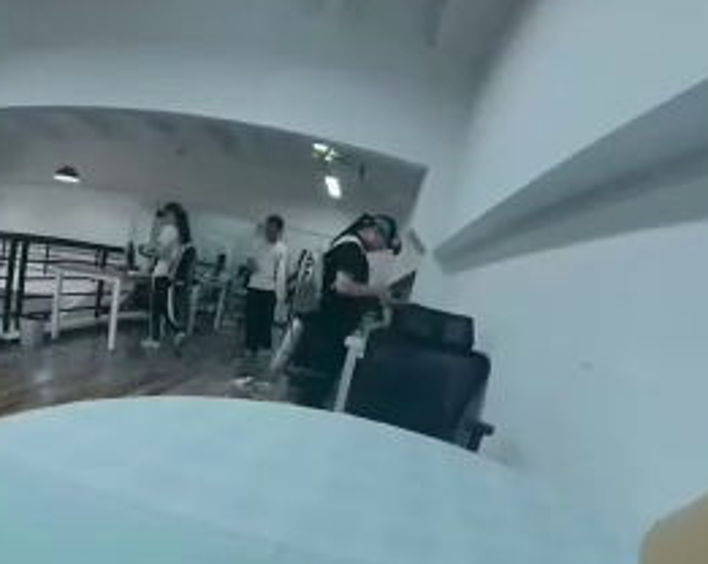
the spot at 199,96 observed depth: 135.2 in
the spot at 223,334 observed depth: 204.9 in
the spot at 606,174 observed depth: 40.9 in
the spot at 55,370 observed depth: 115.9 in
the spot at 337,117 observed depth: 133.1 in
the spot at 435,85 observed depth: 132.9 in
